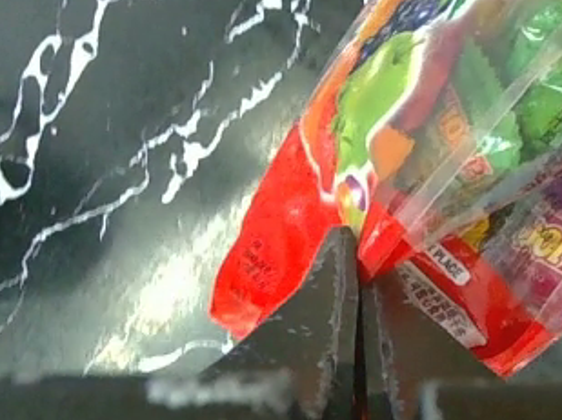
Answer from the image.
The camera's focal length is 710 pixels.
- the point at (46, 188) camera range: 31.1 centimetres.
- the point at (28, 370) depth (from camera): 31.3 centimetres.
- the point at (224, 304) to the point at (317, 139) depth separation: 5.6 centimetres.
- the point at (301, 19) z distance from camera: 27.7 centimetres.
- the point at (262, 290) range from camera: 20.6 centimetres.
